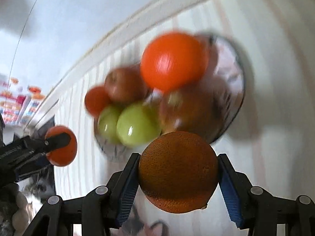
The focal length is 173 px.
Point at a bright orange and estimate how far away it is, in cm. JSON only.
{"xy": [174, 62], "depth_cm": 17.0}
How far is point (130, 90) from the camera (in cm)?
23.1
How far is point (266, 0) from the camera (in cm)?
19.4
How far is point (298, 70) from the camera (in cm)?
16.1
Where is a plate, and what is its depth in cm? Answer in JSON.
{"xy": [237, 83], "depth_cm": 17.8}
